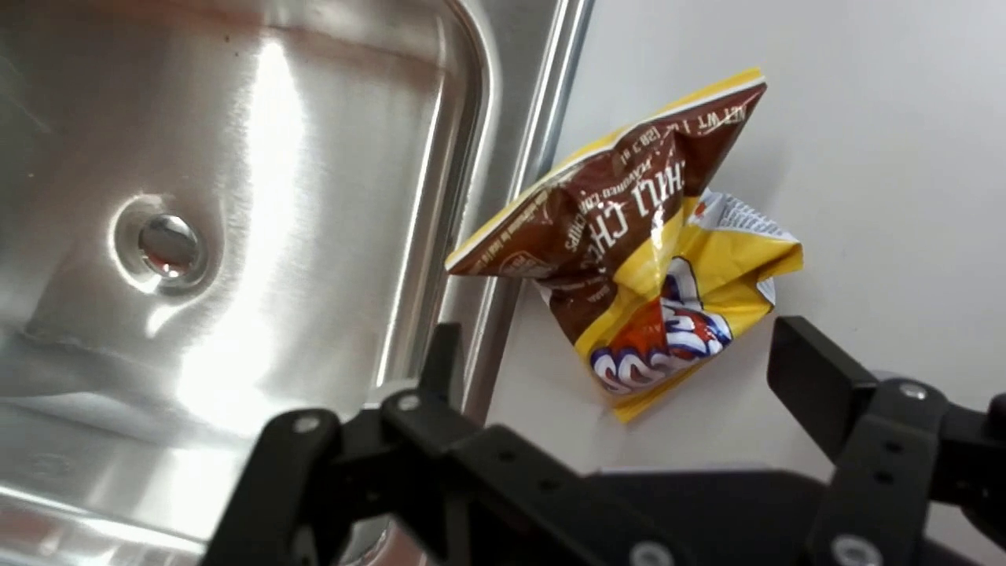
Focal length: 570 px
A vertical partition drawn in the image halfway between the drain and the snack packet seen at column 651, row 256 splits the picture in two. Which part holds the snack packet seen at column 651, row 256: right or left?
right
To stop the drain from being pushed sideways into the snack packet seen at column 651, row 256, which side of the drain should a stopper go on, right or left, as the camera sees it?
right
